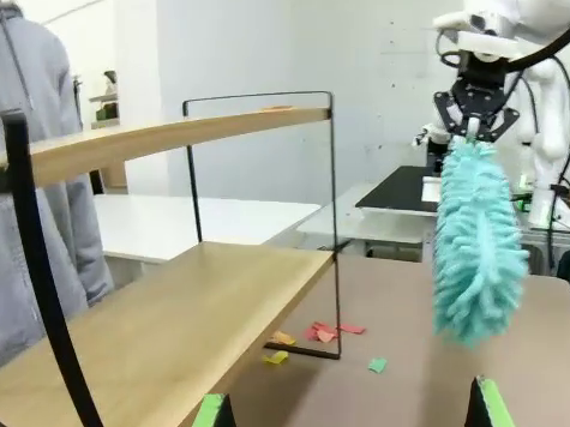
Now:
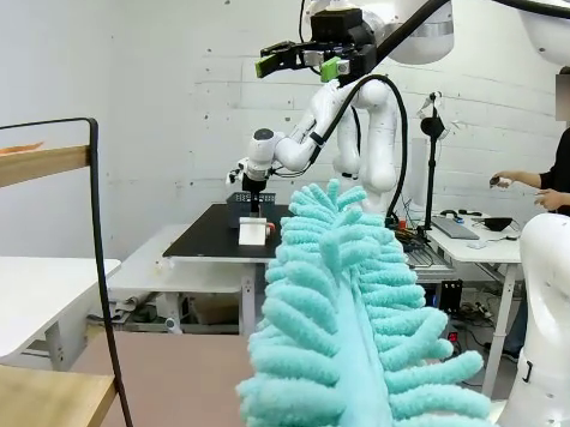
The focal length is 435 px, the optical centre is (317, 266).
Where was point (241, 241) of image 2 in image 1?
[424, 198]
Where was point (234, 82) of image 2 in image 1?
[418, 53]
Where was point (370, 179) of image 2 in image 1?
[542, 147]
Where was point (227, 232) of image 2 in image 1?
[412, 189]
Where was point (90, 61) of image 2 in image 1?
[280, 33]
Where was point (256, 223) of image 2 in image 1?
[437, 182]
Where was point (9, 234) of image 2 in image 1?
[211, 183]
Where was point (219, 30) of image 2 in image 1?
[400, 3]
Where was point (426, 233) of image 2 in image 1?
out of view
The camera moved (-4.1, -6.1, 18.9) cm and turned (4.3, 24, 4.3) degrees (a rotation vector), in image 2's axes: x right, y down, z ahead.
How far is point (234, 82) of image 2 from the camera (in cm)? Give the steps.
Match in image 1: (418, 53)
Lens distortion: too large to triangulate
Depth ≈ 288.1 cm
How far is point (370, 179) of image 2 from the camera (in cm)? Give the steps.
Match in image 1: (542, 147)
Lens distortion: too large to triangulate
Depth ≈ 157.9 cm
